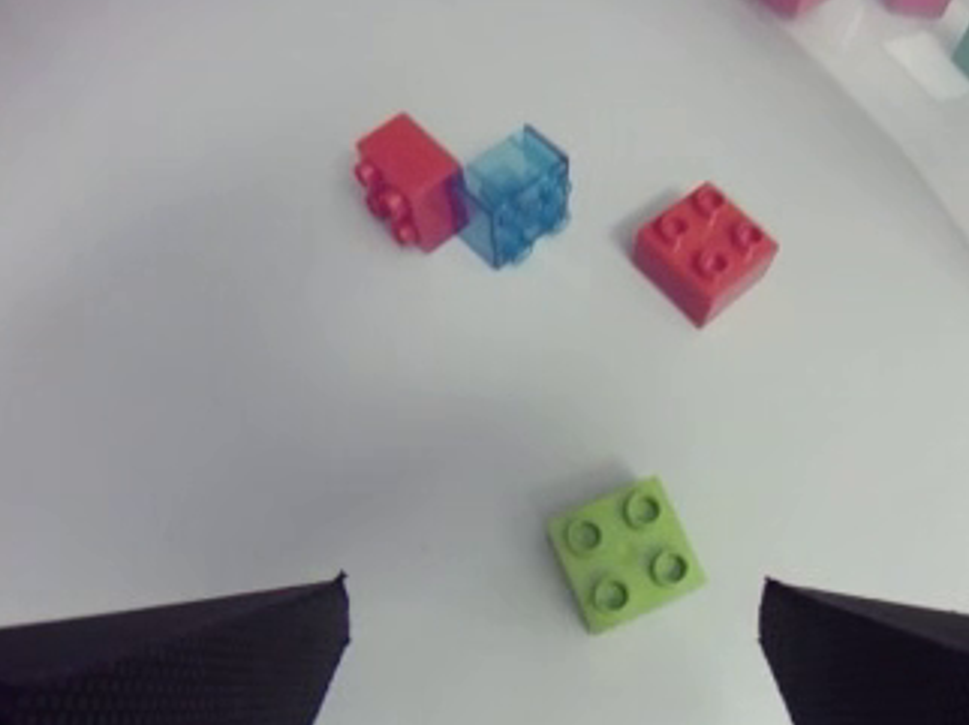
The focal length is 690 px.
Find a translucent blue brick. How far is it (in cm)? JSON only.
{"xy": [519, 172], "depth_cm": 18.9}
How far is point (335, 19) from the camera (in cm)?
25.4
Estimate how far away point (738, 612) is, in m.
0.183
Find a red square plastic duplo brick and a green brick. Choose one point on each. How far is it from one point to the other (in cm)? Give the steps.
Red square plastic duplo brick: pixel (699, 251), depth ~ 19.3 cm
Green brick: pixel (621, 542), depth ~ 17.0 cm
Difference across the image ~ 8.4 cm
Depth difference = 19.3 - 17.0 = 2.3 cm
Total distance = sqrt(difference across the image**2 + depth difference**2) = sqrt(8.4**2 + 2.3**2) = 8.7 cm
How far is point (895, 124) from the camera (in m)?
0.238
